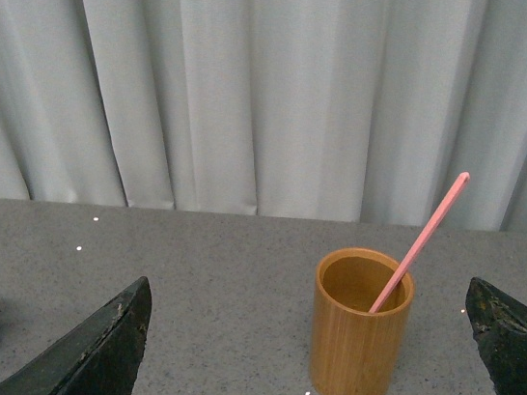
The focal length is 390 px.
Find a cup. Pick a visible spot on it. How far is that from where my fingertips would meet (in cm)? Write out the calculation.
Where the fingertips would meet: pixel (299, 287), depth ≈ 10.0 cm
Cup: pixel (356, 343), depth ≈ 31.1 cm
Forward = object depth − fingertip depth = 31.1 − 10.0 = 21.1 cm
Right of the fingertips ≈ 6.3 cm
Down from the fingertips ≈ 9.3 cm
Distance = √(forward² + right² + down²) = √(21.1² + 6.3² + 9.3²) = 23.9 cm
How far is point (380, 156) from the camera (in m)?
0.610
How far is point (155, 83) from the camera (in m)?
0.570
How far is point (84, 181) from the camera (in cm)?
64.5
